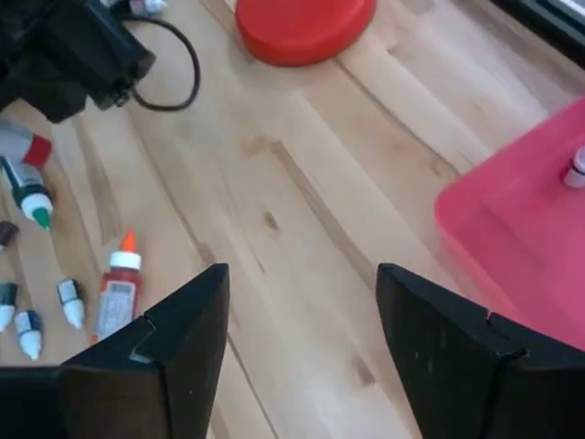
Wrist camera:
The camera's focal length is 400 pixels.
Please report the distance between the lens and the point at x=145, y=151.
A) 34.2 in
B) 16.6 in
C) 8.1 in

B) 16.6 in

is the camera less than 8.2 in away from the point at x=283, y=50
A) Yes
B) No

B) No

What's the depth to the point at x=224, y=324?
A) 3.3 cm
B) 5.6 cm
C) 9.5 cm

C) 9.5 cm

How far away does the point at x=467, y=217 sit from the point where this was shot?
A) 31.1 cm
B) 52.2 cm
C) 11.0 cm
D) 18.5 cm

A) 31.1 cm

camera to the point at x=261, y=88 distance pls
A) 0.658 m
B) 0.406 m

B) 0.406 m

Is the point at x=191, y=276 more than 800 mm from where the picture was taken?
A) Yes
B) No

B) No

